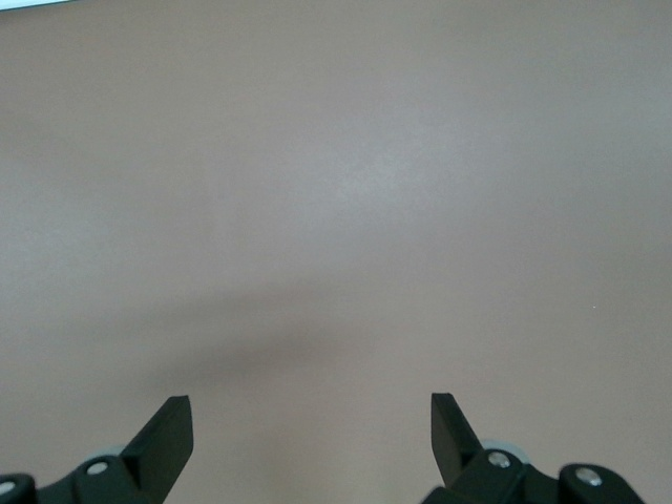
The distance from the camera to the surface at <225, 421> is 62.7 centimeters.
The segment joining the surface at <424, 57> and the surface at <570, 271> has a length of 40.7 centimeters.
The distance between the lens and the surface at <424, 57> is 63.5 centimeters.
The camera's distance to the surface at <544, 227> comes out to 63.2 centimeters.
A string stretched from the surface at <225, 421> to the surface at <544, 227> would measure 58.2 centimeters.
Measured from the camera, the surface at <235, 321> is 63.5 centimeters away.
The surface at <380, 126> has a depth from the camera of 63.0 centimeters.
